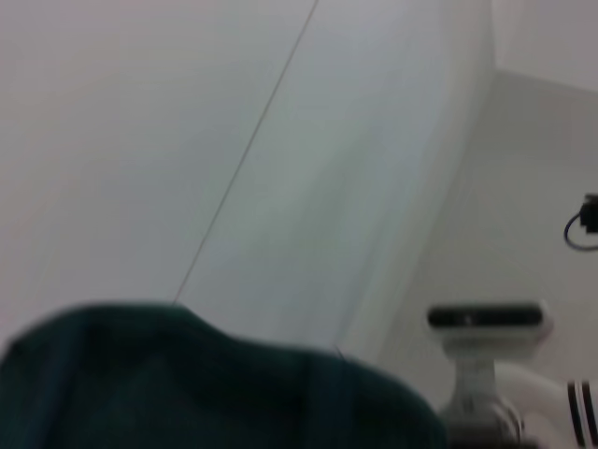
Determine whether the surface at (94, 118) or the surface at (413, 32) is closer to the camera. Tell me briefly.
the surface at (94, 118)
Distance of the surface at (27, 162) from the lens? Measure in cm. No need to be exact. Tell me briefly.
47 centimetres from the camera.
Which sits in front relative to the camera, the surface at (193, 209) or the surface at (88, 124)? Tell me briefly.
The closer one is the surface at (88, 124).
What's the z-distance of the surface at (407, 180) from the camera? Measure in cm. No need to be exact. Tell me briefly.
Close to 131 centimetres.
